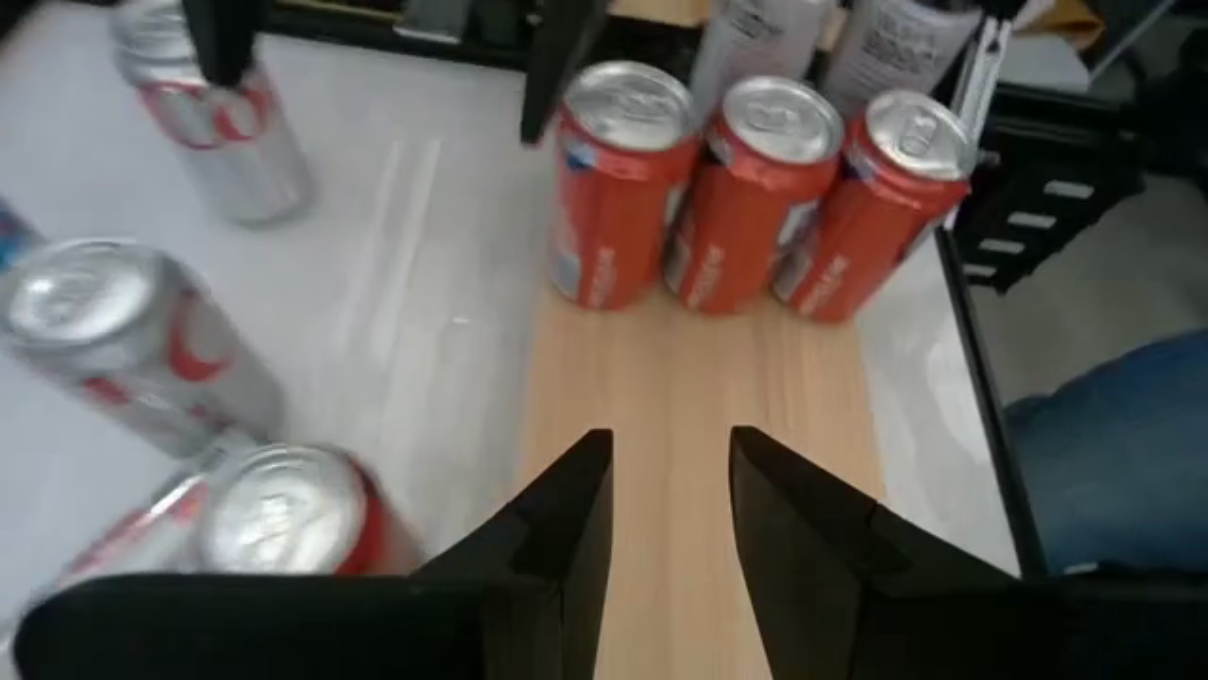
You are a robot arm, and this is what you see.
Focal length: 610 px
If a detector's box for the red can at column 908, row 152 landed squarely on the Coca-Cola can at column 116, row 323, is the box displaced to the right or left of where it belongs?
Left

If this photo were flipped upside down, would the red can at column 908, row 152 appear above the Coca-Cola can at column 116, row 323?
No

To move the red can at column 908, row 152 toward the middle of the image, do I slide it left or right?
Left

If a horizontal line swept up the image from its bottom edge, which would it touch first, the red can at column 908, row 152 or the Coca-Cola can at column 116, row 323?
The Coca-Cola can

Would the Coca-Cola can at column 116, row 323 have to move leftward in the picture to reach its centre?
No

